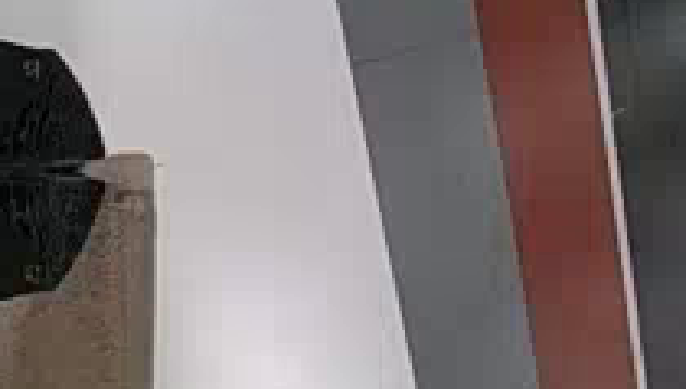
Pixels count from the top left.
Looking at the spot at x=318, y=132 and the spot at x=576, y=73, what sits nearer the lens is the spot at x=318, y=132.
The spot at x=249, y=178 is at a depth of 0.45 meters.
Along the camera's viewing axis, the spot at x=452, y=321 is 2.07 meters out.
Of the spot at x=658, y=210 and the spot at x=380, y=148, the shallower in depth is the spot at x=380, y=148.
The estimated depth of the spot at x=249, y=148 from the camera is 0.45 meters.
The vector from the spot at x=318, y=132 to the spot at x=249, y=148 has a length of 0.06 meters.
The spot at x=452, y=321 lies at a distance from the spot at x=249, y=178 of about 1.70 meters.
